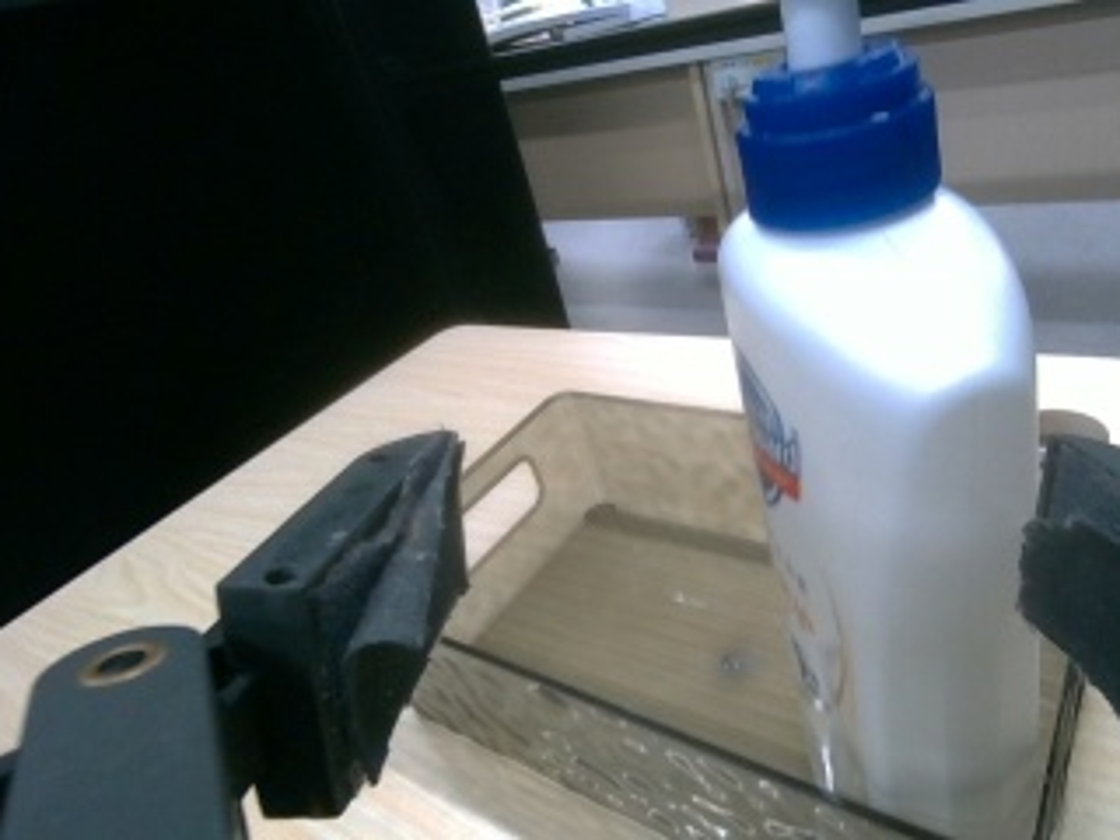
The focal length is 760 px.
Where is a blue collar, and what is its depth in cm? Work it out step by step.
Location: (841, 110)
Edges: (743, 157), (936, 123)
Size in pixels = √((936 - 743)² + (157 - 123)²) = 196 px
Real size ≈ 3.4 cm
Depth = focal length · real size / size in pixels = 760 · 3.4 / 196 = 13.2 cm
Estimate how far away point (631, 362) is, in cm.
58.5
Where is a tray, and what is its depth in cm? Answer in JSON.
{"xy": [635, 757], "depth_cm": 23.5}
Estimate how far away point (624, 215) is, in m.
1.95
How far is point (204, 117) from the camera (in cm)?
122.8
